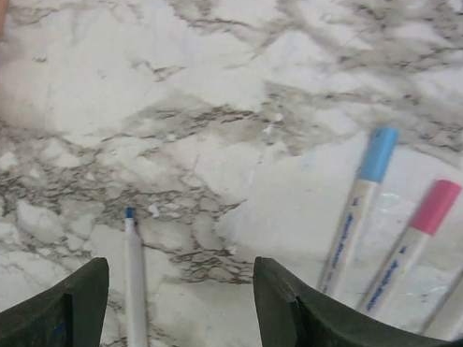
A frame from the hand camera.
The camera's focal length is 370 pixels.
Roughly how long would you say the pink pen cap near (434, 209) is?
Options: 0.065 meters | 0.030 meters
0.030 meters

How far off is the white pen near (384, 137) from whoever took this picture?
Options: 0.095 meters | 0.881 meters | 0.419 meters | 0.200 meters
0.200 meters

In three-dimensional space, how far apart are the white pen near (384, 137) and the pink pen cap near (434, 209)?
Options: 0.047 meters | 0.018 meters | 0.029 meters
0.047 meters

